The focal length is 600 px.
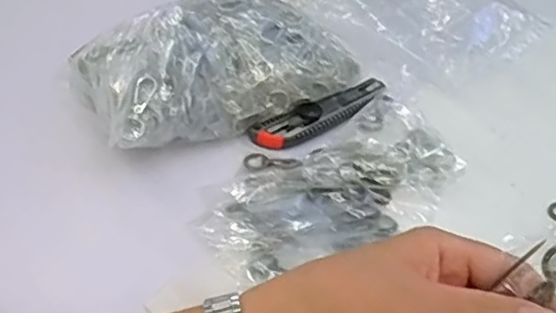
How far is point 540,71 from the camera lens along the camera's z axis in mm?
634

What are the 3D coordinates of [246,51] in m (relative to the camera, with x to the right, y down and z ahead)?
(-0.028, -0.094, 0.538)

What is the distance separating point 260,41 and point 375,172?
0.155 m

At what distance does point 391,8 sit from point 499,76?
13.7 centimetres

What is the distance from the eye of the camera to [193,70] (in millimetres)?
516

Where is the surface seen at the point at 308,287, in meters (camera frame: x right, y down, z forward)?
(0.016, 0.069, 0.316)

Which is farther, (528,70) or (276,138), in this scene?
(528,70)

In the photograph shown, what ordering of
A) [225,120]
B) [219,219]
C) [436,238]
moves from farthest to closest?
[225,120]
[219,219]
[436,238]

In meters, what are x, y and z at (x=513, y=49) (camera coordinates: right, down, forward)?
(0.242, -0.110, 0.647)

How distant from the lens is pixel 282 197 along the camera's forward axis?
480 millimetres

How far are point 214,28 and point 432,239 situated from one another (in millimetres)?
295

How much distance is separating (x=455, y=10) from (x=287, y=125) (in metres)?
0.241

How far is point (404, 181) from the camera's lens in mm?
512

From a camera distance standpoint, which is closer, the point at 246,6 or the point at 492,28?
the point at 246,6

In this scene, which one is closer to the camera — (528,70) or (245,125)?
(245,125)

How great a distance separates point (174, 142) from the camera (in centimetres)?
51.5

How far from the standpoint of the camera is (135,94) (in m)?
0.485

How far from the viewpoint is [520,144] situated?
58.1cm

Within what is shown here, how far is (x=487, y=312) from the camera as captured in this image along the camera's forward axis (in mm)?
305

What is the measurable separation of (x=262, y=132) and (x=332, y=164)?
7.1 cm

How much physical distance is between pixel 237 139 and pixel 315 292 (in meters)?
0.258

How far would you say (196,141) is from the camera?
1.738 feet

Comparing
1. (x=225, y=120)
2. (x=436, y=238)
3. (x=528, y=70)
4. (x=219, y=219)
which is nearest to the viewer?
(x=436, y=238)
